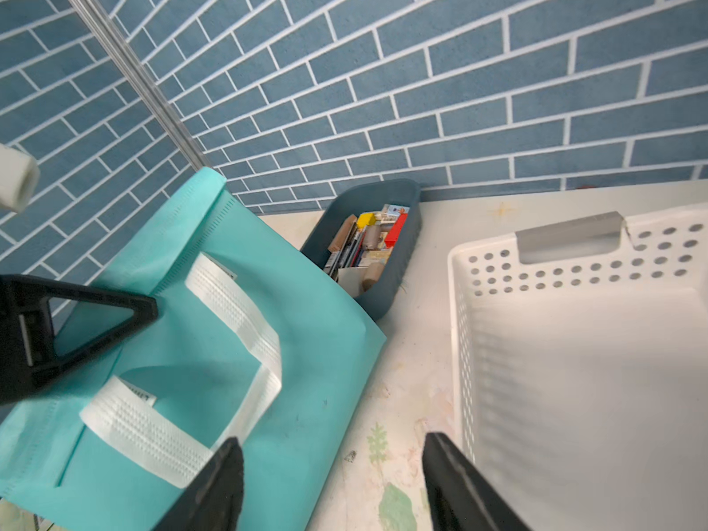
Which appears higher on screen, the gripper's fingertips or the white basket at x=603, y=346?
In the picture, the white basket at x=603, y=346 appears higher than the gripper's fingertips.
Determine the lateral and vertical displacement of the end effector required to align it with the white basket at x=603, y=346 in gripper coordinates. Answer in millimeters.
You'd move 255 millimeters to the right and 91 millimeters down.
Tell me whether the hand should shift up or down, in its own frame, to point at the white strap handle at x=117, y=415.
Go down.
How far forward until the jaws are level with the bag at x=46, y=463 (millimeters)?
Approximately 50 millimeters.
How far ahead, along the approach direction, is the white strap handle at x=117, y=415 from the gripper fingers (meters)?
0.058 meters from the fingertips.
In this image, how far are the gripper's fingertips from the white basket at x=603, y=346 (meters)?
Around 0.316 meters to the white basket at x=603, y=346.
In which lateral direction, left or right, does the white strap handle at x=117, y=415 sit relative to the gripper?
Left, as far as I can tell.
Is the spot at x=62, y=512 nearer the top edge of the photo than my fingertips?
No.
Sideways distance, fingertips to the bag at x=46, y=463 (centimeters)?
Roughly 17.1 centimeters to the left.
